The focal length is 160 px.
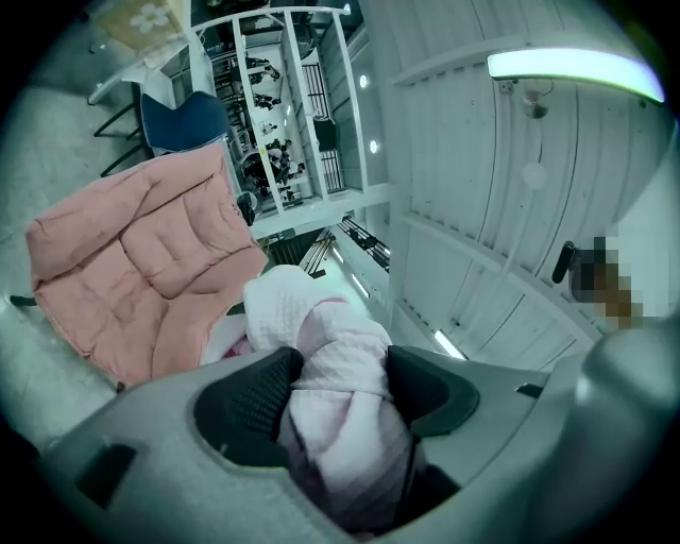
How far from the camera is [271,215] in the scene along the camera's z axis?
1509 millimetres

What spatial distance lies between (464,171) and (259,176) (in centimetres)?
454.9

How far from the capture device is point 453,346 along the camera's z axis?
5.705ft

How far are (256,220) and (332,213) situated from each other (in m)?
0.823

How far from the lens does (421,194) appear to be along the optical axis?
195.1 cm

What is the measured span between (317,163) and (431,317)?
289.3cm

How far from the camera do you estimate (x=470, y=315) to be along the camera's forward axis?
174.5cm

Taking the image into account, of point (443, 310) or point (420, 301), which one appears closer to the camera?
point (443, 310)

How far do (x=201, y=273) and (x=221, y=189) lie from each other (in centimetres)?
37.0

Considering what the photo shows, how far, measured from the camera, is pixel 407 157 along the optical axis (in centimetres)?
181.2

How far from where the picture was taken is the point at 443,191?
5.255 feet

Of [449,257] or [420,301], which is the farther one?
[420,301]

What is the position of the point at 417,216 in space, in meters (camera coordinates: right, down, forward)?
(1.120, -0.790, 2.133)

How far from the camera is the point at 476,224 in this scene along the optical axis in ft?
4.446

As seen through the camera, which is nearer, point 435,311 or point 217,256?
point 217,256

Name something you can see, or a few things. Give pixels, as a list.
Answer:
- cloth (328, 350)

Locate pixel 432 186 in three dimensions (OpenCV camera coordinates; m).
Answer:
(1.163, -1.053, 1.706)

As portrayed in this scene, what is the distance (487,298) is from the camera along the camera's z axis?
1.450 metres
